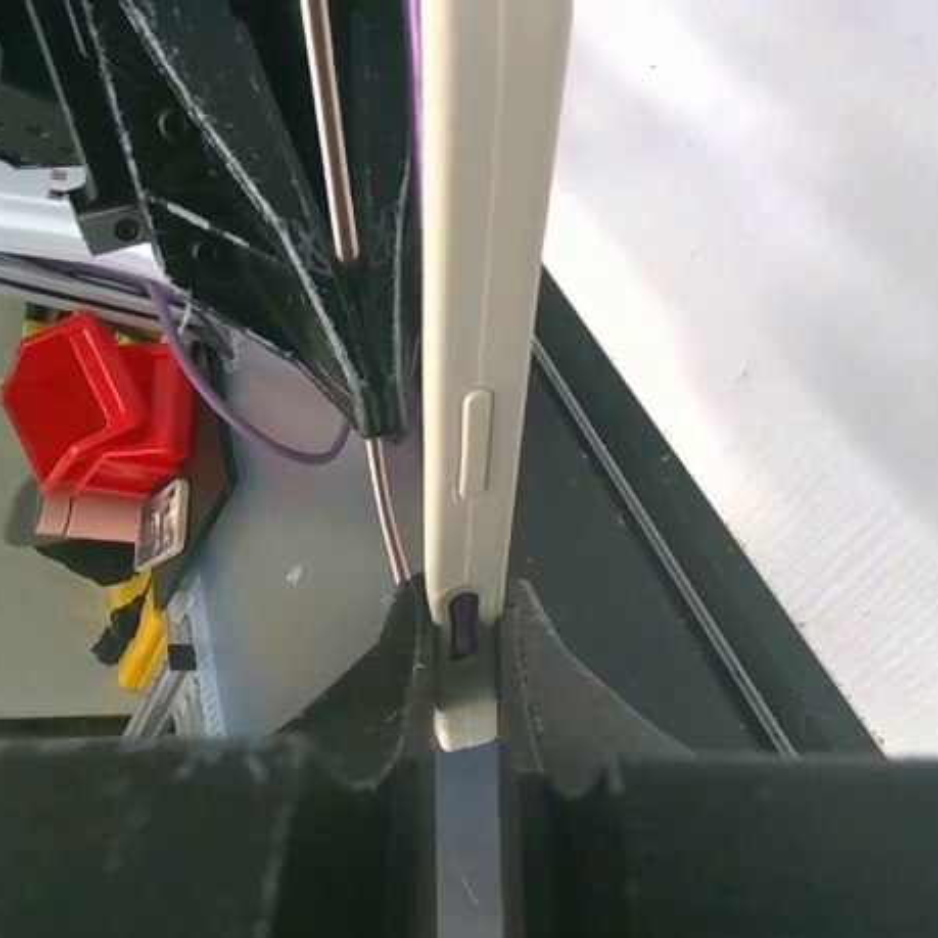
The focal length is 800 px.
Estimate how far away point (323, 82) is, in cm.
14.6
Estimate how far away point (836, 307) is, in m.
0.28
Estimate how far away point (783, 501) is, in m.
0.29
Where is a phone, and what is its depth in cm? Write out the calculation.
Location: (162, 526)
Endpoints: (157, 565), (168, 484)
Apparent size = sqrt((168 - 157)^2 + (565 - 484)^2) = 82 px
Actual size ≈ 8.4 cm
Depth = focal length * actual size / apparent size = 800 * 8.4 / 82 = 82.0 cm
